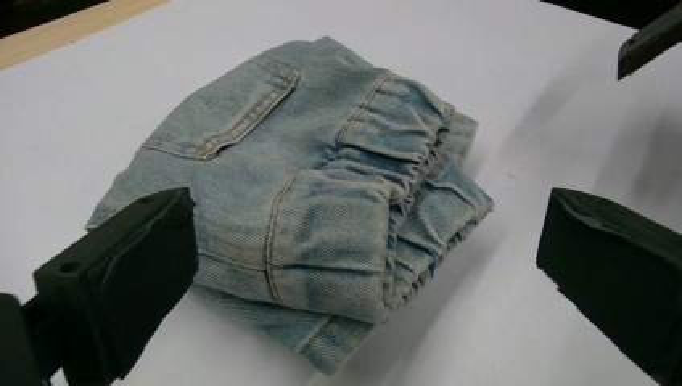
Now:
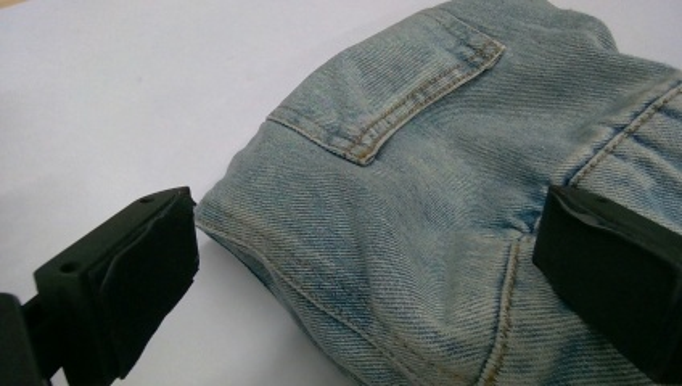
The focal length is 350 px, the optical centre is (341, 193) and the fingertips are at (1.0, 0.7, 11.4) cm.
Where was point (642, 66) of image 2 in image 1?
[370, 71]
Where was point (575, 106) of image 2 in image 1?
[345, 101]
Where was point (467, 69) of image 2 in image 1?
[280, 92]
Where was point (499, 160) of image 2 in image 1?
[304, 141]
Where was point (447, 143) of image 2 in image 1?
[276, 142]
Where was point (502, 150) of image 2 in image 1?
[304, 135]
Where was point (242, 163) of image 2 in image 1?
[123, 178]
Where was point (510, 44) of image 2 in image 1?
[302, 71]
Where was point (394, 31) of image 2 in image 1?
[228, 75]
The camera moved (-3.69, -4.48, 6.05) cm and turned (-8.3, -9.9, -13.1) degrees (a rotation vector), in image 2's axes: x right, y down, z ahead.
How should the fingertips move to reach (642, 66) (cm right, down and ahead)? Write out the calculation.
Match in image 1: (370, 71)
Lens distortion: small
With the camera's turn undone = (370, 71) rotated by (8.3, 9.9, 13.1) degrees = (472, 23)
Disparity in x = 472 - 642 = -170 px
Pixels from centre = 472 - 341 = 131 px
Depth = (focal length × move right - pixels from centre × move ahead) / disparity = (350 × (-3.69) - 131 × 6.05) / (-170) = (-1291.5 - 792.55) / (-170) = -2084.05 / (-170) = 12.3 cm
Right of the camera = (x - centre x) × depth / focal length = (642 - 341) × 12.3 / 350 = 10.6 cm
Down from the camera = (y - centre y) × depth / focal length = (66 - 193) × 12.3 / 350 = -4.5 cm
Offset = (right, down, depth) - fingertips = (10.6, -4.5, 12.3) - (1.0, 0.7, 11.4) = (9.6, -5.2, 0.9) cm
Between the fingers? no
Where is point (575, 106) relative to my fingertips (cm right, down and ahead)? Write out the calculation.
Match in image 1: (345, 101)
Lens distortion: small
With the camera's turn undone = (345, 101) rotated by (8.3, 9.9, 13.1) degrees = (436, 53)
Disparity in x = 436 - 575 = -139 px
Pixels from centre = 436 - 341 = 95 px
Depth = (focal length × move right - pixels from centre × move ahead) / disparity = (350 × (-3.69) - 95 × 6.05) / (-139) = (-1291.5 - 574.75) / (-139) = -1866.25 / (-139) = 13.4 cm
Right of the camera = (x - centre x) × depth / focal length = (575 - 341) × 13.4 / 350 = 9.0 cm
Down from the camera = (y - centre y) × depth / focal length = (106 - 193) × 13.4 / 350 = -3.3 cm
Offset = (right, down, depth) - fingertips = (9.0, -3.3, 13.4) - (1.0, 0.7, 11.4) = (8.0, -4.0, 2.0) cm
Between the fingers? no
